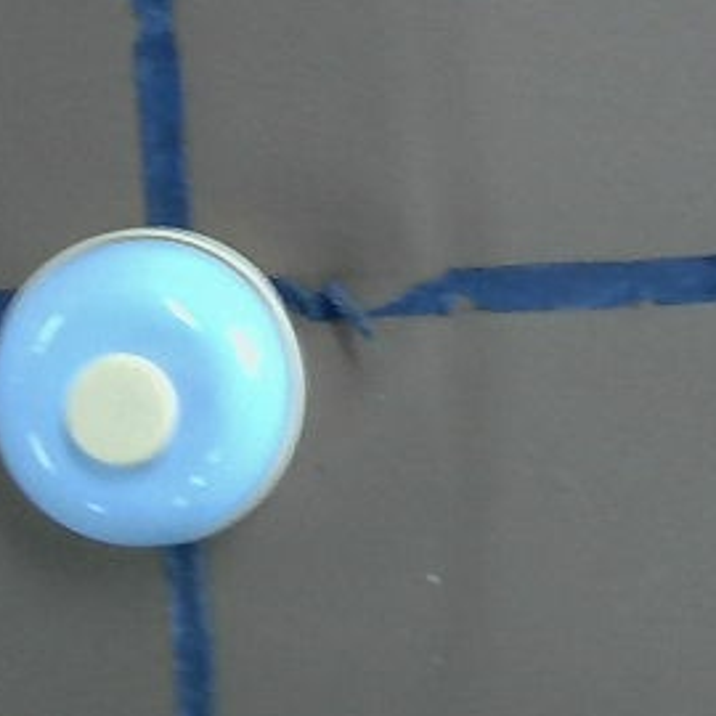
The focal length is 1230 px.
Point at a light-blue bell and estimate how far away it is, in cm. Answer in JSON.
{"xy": [147, 367], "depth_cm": 22.7}
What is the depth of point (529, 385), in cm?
26.2
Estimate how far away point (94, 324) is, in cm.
23.0
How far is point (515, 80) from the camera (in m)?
0.264
